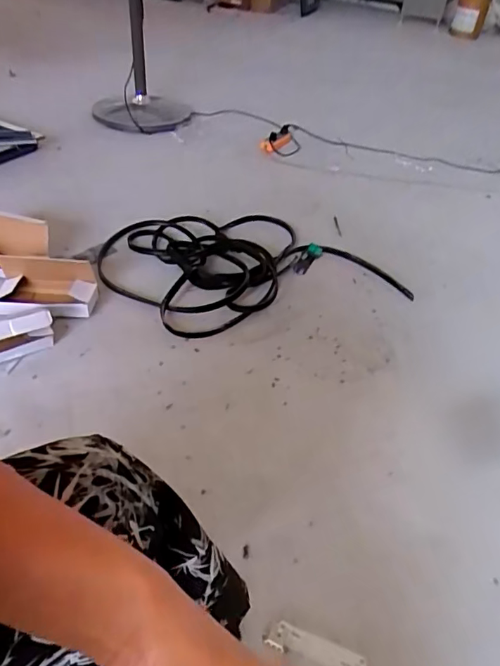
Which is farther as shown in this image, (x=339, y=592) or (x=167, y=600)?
(x=339, y=592)

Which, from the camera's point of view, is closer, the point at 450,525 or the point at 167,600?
the point at 167,600

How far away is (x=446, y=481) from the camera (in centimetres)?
95.7

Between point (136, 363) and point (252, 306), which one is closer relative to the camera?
point (136, 363)

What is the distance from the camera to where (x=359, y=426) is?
3.463 ft

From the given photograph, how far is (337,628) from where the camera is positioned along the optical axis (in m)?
0.77

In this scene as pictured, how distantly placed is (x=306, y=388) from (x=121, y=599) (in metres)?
0.90

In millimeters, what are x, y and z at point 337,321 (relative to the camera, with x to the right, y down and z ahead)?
(227, -30, 1307)

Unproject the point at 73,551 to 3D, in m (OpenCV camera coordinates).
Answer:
(-0.087, 0.108, 0.251)

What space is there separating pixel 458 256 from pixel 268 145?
0.96 m

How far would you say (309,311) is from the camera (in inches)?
51.79

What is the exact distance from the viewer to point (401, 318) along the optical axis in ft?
4.41

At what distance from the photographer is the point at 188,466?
0.93 meters

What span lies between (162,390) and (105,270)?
0.48m

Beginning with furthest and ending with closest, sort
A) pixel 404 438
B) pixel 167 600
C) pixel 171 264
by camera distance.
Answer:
pixel 171 264, pixel 404 438, pixel 167 600

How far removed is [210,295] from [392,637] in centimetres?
84.6

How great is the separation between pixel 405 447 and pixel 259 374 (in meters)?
0.34

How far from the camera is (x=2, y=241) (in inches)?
56.14

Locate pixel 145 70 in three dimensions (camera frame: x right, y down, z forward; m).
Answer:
(-0.505, -1.266, 2.437)

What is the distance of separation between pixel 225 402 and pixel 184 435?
11.8 cm

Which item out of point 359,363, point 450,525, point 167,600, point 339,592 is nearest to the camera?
point 167,600

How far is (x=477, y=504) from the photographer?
91.2 cm

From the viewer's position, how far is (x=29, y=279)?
1.27 metres
